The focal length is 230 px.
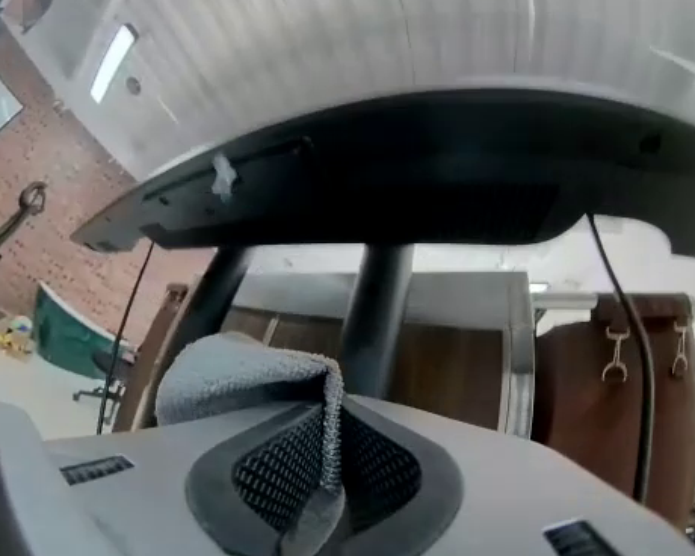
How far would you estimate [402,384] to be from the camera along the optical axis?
260mm

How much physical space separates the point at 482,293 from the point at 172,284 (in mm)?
931

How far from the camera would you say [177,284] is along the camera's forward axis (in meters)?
0.69

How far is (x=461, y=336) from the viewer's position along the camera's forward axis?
0.26 m

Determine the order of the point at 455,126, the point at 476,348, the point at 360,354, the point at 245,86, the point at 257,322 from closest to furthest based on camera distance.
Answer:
the point at 455,126
the point at 360,354
the point at 476,348
the point at 257,322
the point at 245,86

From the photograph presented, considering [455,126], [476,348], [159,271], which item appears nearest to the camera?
[455,126]

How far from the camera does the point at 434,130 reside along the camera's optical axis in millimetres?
82

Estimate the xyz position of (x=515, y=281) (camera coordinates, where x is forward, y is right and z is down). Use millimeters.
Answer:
(256, 215, 5)

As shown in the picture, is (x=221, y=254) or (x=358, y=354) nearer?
(x=358, y=354)

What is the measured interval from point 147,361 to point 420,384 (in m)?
0.84

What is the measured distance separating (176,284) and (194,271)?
3.68 meters

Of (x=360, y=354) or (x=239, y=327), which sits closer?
(x=360, y=354)

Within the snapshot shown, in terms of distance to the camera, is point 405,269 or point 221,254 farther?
point 221,254

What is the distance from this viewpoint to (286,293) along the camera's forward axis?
42.6 cm

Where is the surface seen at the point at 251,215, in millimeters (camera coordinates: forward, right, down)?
(146, -66, -44)

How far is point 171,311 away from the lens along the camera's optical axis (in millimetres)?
635

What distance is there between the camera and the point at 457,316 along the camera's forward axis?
270 millimetres

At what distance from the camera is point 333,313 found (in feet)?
1.17

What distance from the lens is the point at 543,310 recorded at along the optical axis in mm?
242

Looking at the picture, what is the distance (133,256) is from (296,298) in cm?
384.8

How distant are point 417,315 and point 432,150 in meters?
0.24

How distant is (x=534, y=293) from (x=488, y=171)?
0.25 meters

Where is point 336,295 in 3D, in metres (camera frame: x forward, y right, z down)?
(0.373, -0.019, 0.029)
